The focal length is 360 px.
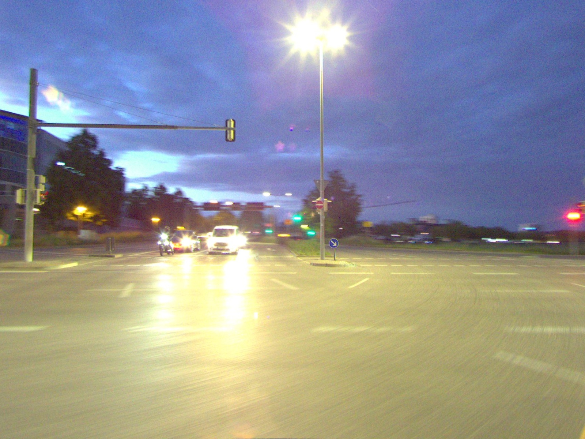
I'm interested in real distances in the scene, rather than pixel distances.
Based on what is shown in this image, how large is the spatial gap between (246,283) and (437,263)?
10.3 meters

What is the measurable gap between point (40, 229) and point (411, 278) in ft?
143

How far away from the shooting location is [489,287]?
9.85 meters

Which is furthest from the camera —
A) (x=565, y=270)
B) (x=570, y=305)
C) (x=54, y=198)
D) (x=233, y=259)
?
(x=54, y=198)

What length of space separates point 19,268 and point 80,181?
3511cm

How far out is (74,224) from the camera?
50.6 m

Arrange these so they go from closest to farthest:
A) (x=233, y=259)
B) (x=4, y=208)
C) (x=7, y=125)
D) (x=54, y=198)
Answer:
1. (x=233, y=259)
2. (x=4, y=208)
3. (x=54, y=198)
4. (x=7, y=125)

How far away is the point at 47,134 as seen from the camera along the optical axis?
5134 centimetres

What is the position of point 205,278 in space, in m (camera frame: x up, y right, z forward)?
(-1.78, -2.70, 11.09)

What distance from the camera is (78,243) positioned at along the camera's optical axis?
2908cm

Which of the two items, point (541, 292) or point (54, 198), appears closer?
point (541, 292)

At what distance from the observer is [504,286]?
32.9ft

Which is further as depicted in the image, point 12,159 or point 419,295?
point 12,159

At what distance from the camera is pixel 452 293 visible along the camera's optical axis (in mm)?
8819

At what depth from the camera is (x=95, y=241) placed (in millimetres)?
31384

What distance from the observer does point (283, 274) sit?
39.7 feet

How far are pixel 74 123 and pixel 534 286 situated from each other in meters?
17.6

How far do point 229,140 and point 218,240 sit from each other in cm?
789

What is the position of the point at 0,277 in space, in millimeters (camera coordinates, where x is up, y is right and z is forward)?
(-1746, -9177, 10979)

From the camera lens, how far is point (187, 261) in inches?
677

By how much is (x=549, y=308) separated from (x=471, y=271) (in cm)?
646

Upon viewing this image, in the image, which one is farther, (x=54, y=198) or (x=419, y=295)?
(x=54, y=198)

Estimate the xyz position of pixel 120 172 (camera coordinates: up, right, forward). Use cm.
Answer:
(548, -2103, 4326)
